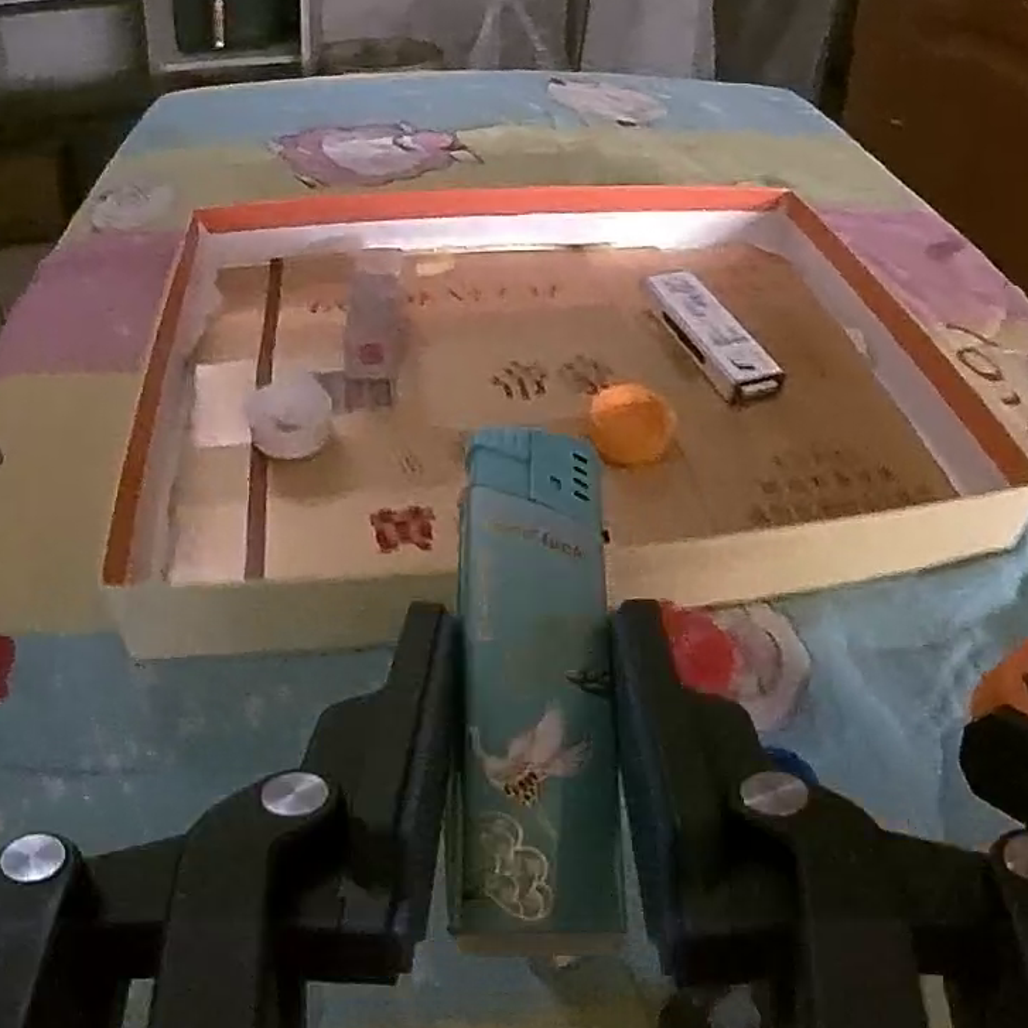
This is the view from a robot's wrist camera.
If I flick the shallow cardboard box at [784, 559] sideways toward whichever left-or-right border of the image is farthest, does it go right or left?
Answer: left
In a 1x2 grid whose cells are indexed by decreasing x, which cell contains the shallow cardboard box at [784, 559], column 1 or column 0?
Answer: column 0
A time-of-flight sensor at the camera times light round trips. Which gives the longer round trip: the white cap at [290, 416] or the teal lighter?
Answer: the white cap
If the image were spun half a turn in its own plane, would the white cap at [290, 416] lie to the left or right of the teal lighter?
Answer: right
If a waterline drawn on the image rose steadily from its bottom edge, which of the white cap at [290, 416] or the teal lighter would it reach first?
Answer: the teal lighter
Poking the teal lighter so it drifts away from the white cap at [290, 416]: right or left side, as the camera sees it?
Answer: left
